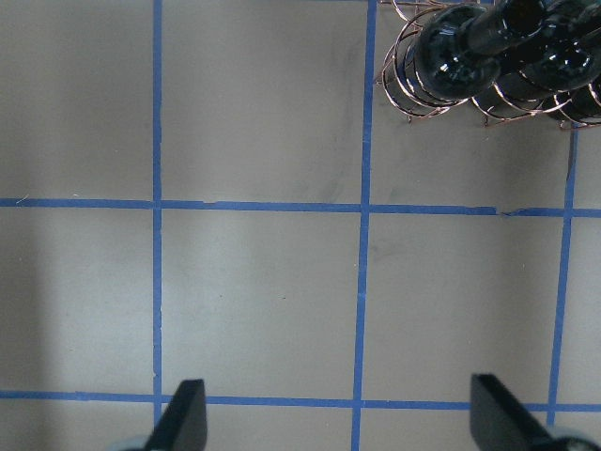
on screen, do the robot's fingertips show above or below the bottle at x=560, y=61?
Below.

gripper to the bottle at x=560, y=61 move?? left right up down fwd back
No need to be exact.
Right by 19 centimeters, up by 17 centimeters, forward by 19 centimeters.

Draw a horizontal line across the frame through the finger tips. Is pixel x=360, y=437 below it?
Yes.

